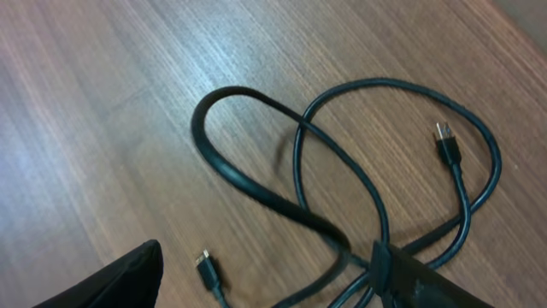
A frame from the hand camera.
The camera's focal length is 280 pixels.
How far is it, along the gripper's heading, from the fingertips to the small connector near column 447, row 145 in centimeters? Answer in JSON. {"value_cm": 12}
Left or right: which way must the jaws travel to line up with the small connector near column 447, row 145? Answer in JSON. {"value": "right"}
